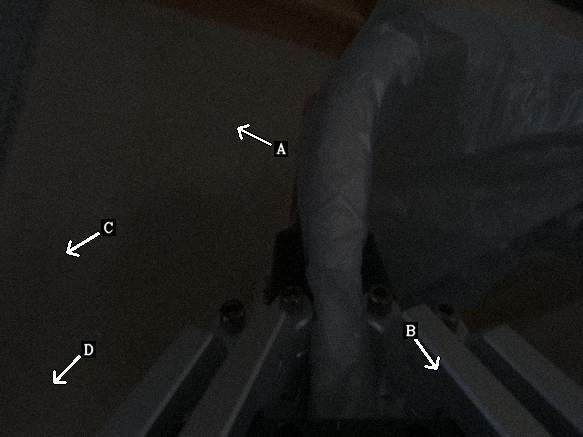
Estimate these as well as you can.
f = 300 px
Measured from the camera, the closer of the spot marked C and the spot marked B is the spot marked B.
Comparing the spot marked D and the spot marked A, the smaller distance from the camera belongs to the spot marked D.
